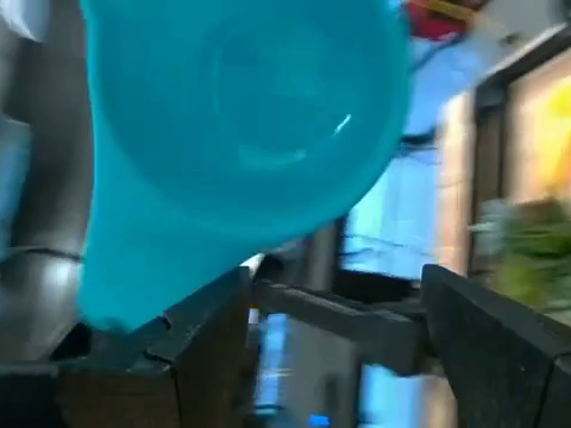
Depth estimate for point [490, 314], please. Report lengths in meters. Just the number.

0.07

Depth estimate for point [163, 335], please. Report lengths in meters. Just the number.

0.07

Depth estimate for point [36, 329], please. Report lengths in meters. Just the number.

2.92

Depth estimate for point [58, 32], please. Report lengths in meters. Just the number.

3.18

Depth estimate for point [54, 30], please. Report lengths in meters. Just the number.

3.18

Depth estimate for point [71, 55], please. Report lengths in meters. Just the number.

3.19

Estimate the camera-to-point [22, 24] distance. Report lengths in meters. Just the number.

3.00

